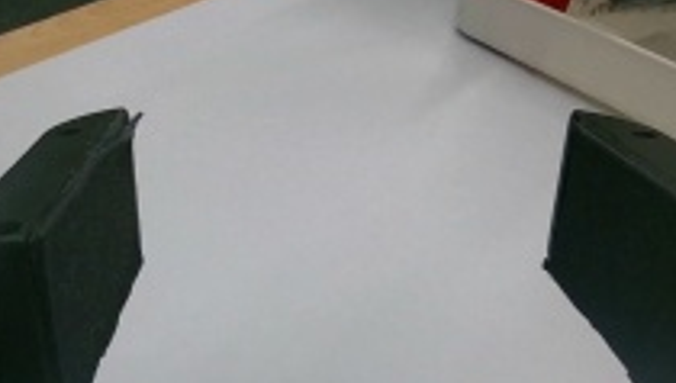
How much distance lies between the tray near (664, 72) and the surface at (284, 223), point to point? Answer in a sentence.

The distance separating the tray near (664, 72) and the surface at (284, 223) is roughly 236 mm.

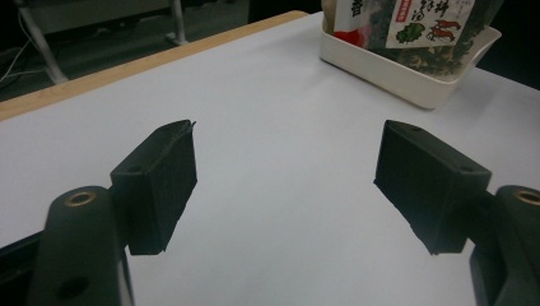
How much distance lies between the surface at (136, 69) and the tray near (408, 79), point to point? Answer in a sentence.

The distance separating the surface at (136, 69) and the tray near (408, 79) is roughly 408 mm.

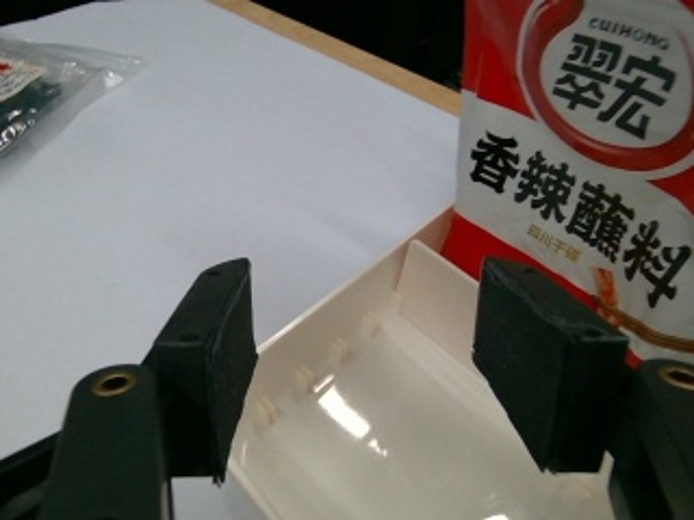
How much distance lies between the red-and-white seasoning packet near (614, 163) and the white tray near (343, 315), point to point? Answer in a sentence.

The distance separating the red-and-white seasoning packet near (614, 163) and the white tray near (343, 315) is roughly 132 mm.

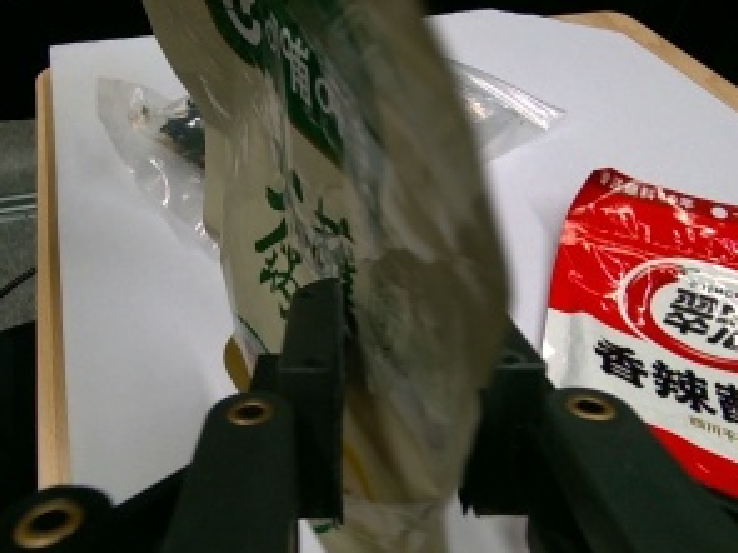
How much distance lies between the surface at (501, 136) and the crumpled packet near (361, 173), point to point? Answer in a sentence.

The distance separating the surface at (501, 136) and the crumpled packet near (361, 173) is roughly 325 mm.

